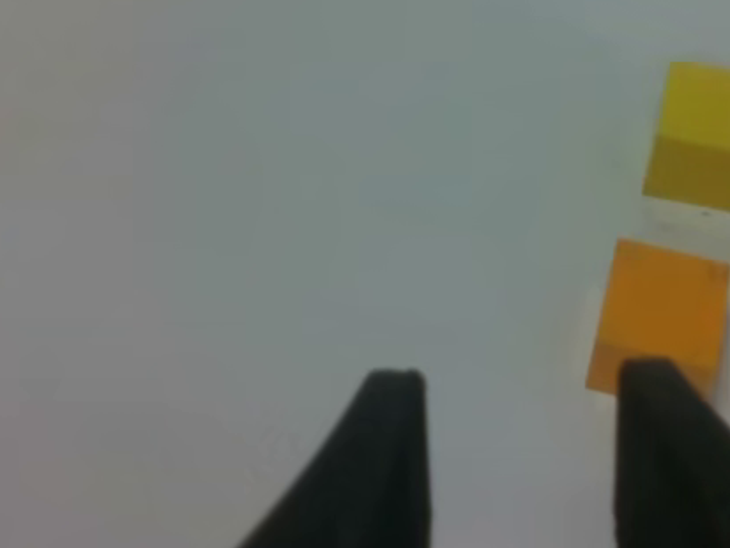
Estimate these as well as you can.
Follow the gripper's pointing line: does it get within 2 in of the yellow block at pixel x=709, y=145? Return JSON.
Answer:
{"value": false}
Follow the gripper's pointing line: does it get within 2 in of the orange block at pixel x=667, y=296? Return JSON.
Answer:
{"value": false}
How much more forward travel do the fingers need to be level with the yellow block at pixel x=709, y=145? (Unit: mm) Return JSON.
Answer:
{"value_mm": 273}
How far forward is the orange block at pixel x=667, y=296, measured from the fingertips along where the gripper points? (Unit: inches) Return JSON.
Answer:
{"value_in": 8.6}
